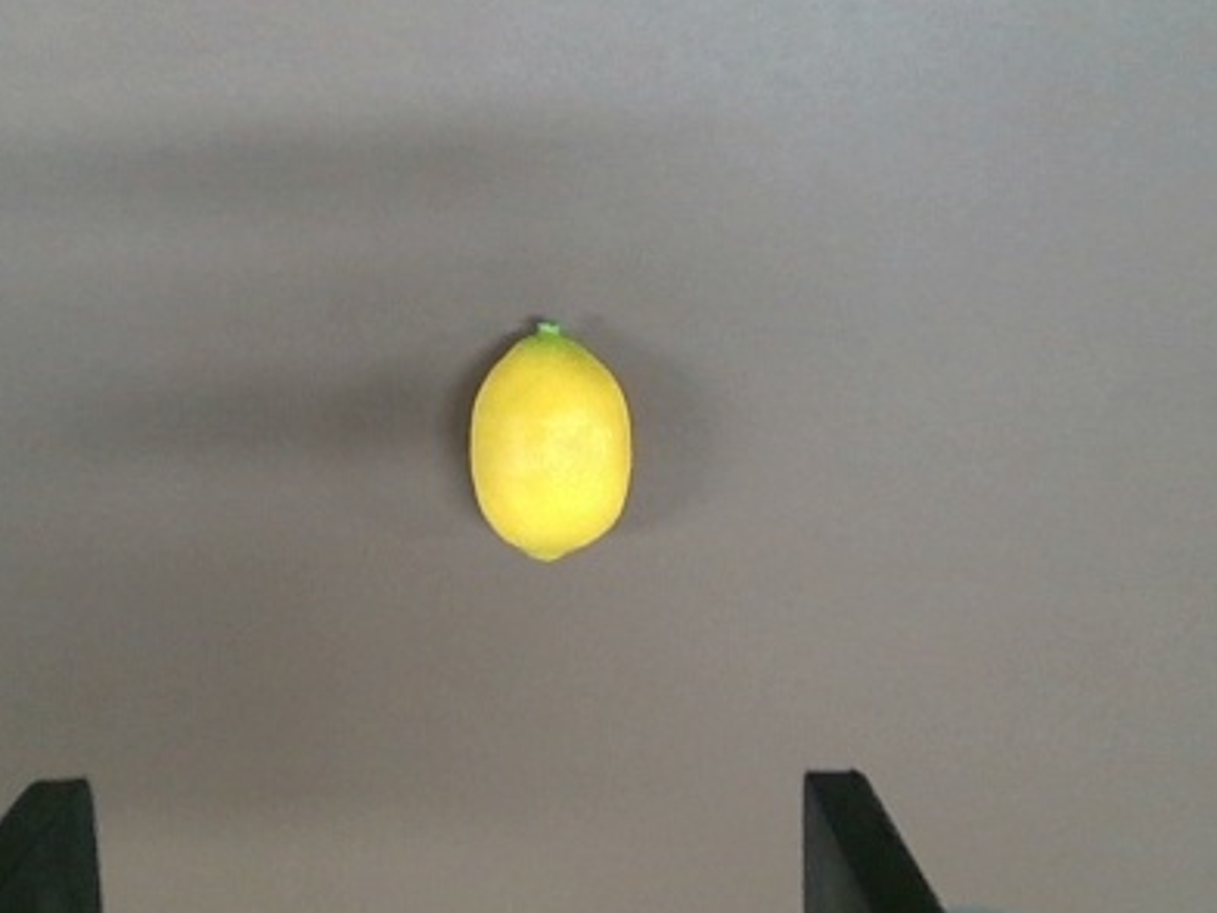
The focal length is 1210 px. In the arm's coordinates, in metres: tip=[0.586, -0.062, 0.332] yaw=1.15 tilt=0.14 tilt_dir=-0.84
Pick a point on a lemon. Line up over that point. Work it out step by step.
Lemon: pixel (551, 445)
Where the gripper would land: (544, 301)
Gap right in the picture ~ 0.004 m
Gap up in the picture ~ -0.042 m
Picture right, in the arm's axes = (cos(yaw), sin(yaw)) = (cos(1.15), sin(1.15)) = (0.408, 0.913)
Picture up, in the arm's axes = (-sin(yaw), cos(yaw)) = (-0.913, 0.408)
Move = gap right * picture right + gap up * picture up = 0.004 * (0.408, 0.913) + (-0.042) * (-0.913, 0.408) = (0.040, -0.013) m
New position = tip + move = (0.586, -0.062) + (0.040, -0.013) = (0.626, -0.075) m
Distance to move = sqrt(0.040**2 + (-0.013)**2) = 0.042 m
Already lined up (within 0.02 m)? 0.042 >= 0.02, so no
